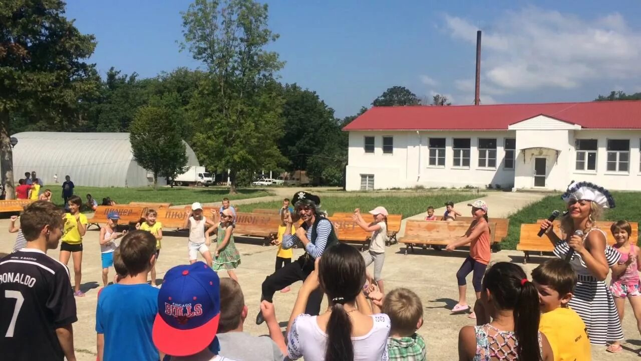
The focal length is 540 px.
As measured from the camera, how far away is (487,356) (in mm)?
2951

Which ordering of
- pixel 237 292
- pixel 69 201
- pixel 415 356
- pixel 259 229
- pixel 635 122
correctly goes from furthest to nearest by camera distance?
1. pixel 635 122
2. pixel 259 229
3. pixel 69 201
4. pixel 415 356
5. pixel 237 292

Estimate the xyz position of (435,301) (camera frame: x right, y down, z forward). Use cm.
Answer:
(195, 204, 921)

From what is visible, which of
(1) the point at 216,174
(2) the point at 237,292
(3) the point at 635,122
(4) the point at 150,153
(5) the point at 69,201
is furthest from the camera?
(1) the point at 216,174

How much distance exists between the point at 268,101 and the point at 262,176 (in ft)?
100.0

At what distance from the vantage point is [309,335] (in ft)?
9.57

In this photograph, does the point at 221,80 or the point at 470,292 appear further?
the point at 221,80

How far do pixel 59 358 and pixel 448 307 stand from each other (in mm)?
6560

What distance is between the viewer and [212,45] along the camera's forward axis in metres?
41.4

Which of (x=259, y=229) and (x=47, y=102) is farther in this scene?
(x=47, y=102)

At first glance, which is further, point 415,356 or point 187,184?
point 187,184

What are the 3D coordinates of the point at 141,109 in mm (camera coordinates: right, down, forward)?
(-16800, -6697, 51125)

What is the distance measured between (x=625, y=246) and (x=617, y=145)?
32.7 metres

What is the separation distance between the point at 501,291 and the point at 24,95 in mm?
25322

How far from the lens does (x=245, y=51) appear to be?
1634 inches

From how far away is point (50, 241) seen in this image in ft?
12.6

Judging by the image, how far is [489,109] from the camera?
43.5 meters

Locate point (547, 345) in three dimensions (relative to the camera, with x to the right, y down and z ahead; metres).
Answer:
(1.27, 0.92, 3.04)

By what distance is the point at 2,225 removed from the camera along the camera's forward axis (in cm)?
2039

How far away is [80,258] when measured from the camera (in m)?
9.30

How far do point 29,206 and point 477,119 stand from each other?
40.5 metres

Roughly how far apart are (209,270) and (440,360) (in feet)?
14.5

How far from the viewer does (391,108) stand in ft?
155
